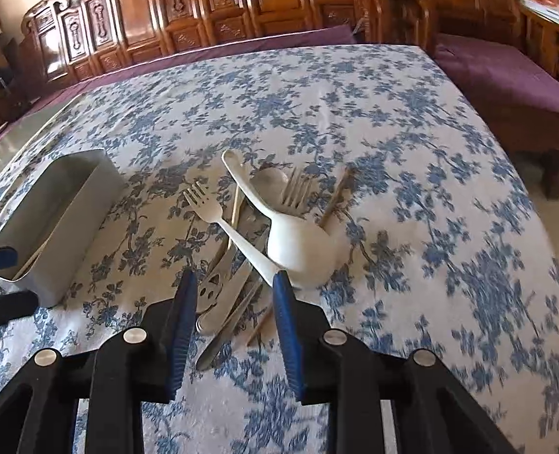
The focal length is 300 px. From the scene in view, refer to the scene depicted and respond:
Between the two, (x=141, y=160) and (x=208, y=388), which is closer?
(x=208, y=388)

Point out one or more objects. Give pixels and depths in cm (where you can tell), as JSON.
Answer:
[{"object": "grey metal tray", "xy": [61, 219]}, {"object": "large white ladle-type spoon", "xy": [295, 238], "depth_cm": 23.5}, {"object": "white plastic fork", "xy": [205, 207], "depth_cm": 30.9}, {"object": "blue-flowered tablecloth", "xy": [407, 180], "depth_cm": 29.6}]

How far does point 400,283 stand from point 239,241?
13.9 centimetres

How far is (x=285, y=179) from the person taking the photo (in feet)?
1.05

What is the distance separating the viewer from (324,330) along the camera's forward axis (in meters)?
0.09

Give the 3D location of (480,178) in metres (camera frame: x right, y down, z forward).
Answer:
(0.231, -0.049, 0.282)

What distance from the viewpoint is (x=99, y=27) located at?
1139 mm

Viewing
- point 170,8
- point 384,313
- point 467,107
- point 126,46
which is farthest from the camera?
point 126,46

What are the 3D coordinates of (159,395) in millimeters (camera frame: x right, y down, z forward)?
(-29, 44, 64)

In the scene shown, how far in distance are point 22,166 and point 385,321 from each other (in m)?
0.74

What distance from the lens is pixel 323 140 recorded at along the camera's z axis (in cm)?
35.9

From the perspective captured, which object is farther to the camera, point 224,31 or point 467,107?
point 224,31

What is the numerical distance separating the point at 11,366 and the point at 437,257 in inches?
16.86

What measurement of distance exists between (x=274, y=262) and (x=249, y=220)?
70 millimetres

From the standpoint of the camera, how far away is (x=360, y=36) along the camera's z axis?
92.5 centimetres

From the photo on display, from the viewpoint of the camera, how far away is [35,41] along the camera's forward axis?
117.2cm

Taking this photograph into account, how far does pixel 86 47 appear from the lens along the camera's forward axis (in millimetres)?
1212

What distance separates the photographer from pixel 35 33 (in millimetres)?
1138
